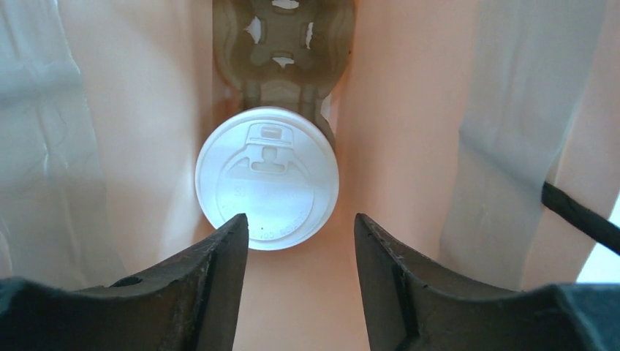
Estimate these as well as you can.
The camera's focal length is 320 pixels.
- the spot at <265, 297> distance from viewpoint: 8.2 inches
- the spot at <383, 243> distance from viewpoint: 4.1 inches
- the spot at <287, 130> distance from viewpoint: 6.9 inches
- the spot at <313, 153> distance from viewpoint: 7.2 inches
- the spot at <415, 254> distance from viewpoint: 3.9 inches
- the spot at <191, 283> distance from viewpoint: 2.9 inches
